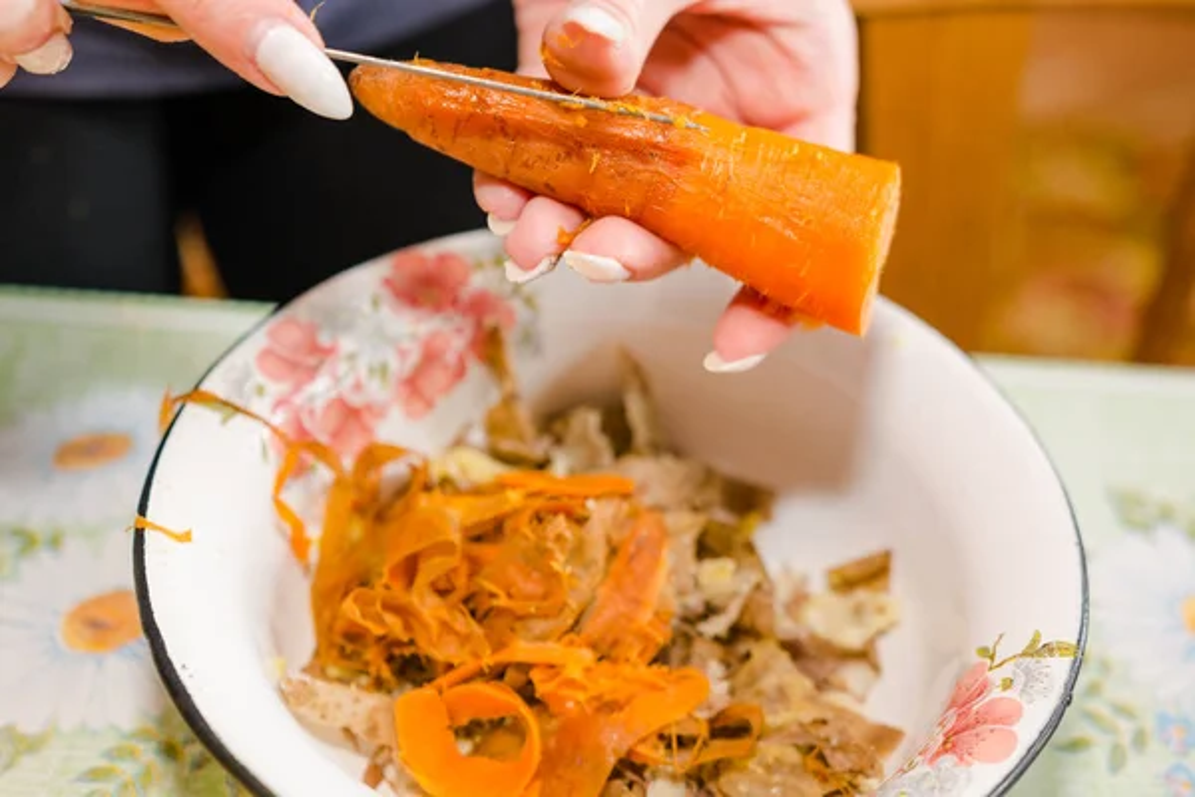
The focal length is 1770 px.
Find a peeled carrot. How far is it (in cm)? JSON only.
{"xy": [674, 180], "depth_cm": 45.8}
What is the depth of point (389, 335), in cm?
51.6
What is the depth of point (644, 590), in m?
0.473
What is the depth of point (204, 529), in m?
0.442
